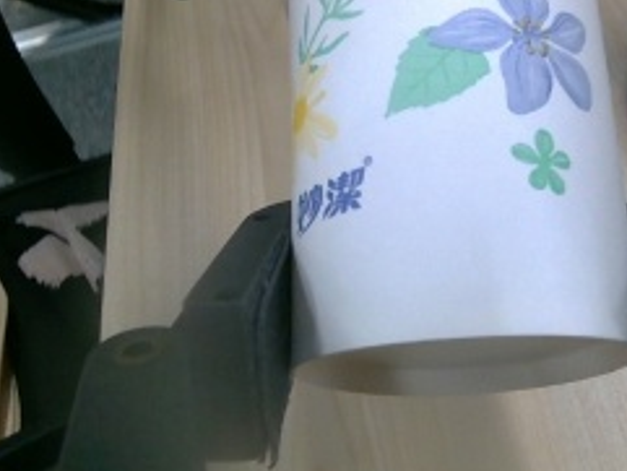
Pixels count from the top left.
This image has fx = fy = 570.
Query: I'm wondering how far the surface at (493, 253) is from the surface at (87, 128). Roughly is fine. Write numbers in words.
Result: one hundred twenty-three centimetres
Query: What's the front-to-back distance from the surface at (160, 435) to the surface at (9, 334), relative to the camera? Roughly is fine. Write numbers in words.
Result: twenty-five centimetres
Query: Distance between the surface at (542, 188) and the surface at (490, 456) please
Roughly is fine. Write numbers in words.
Result: twelve centimetres
Query: Tell me how far it is between the surface at (9, 334) and the surface at (160, 435). Roughly is fine. Write numbers in words.
Result: twenty-nine centimetres
